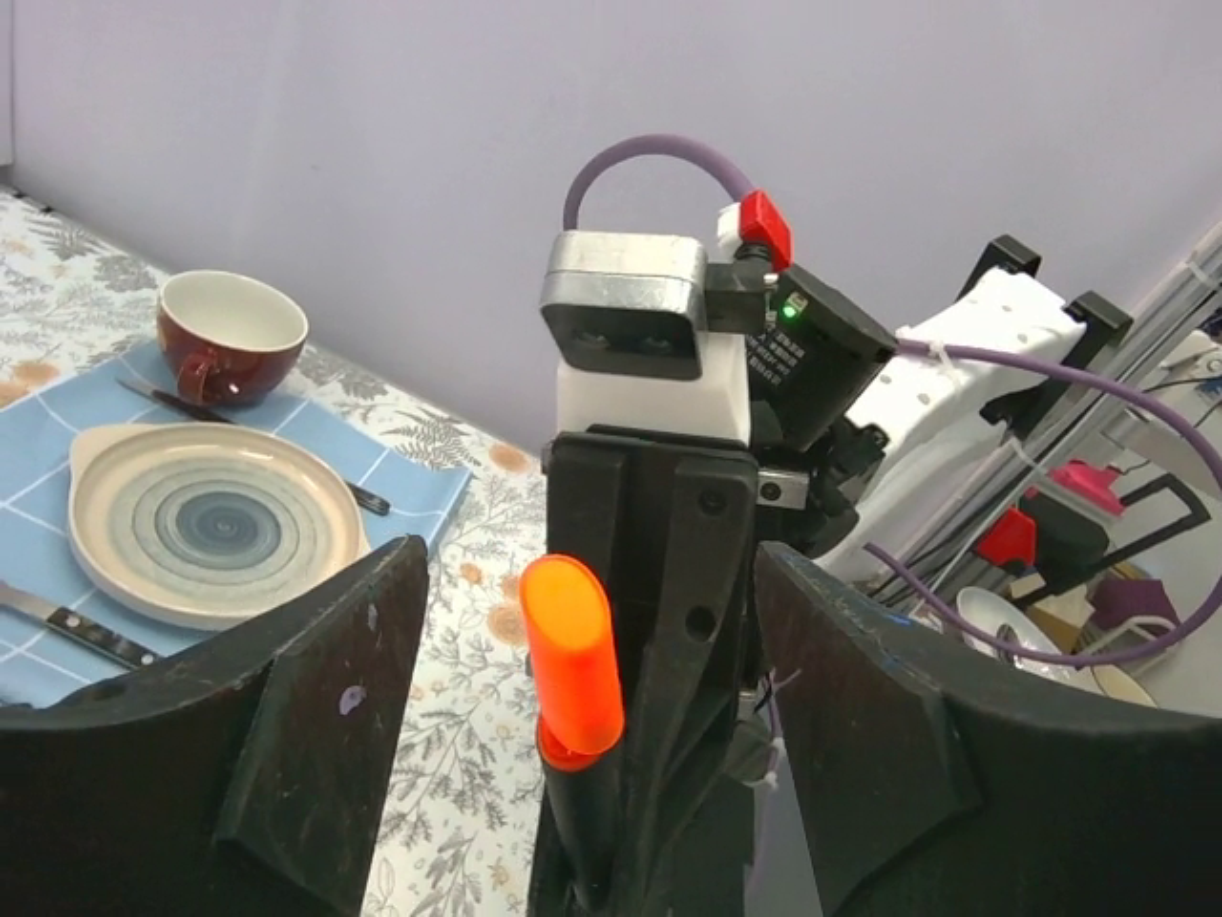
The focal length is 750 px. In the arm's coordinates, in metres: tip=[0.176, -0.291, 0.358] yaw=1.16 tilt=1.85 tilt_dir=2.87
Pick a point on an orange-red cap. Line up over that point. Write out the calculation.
Orange-red cap: pixel (571, 648)
Where the gripper would land: below the image
Offset right in the image ≈ -0.002 m
Offset up in the image ≈ -0.021 m (measured in the arm's xy plane; from this camera angle, the point appears above the landing spot)
Image right, in the arm's axes = (cos(yaw), sin(yaw)) = (cos(1.16), sin(1.16)) = (0.399, 0.917)
Image up, in the arm's axes = (-sin(yaw), cos(yaw)) = (-0.917, 0.399)
Move = offset right * image right + offset up * image up = -0.002 * (0.399, 0.917) + (-0.021) * (-0.917, 0.399) = (0.018, -0.010) m
Target = tip + move = (0.176, -0.291) + (0.018, -0.010) = (0.194, -0.301) m
Length of the move = sqrt(0.018^2 + (-0.010)^2) = 0.021 m
Lined up to begin with (within 0.02 m)? 0.021 >= 0.02, so no
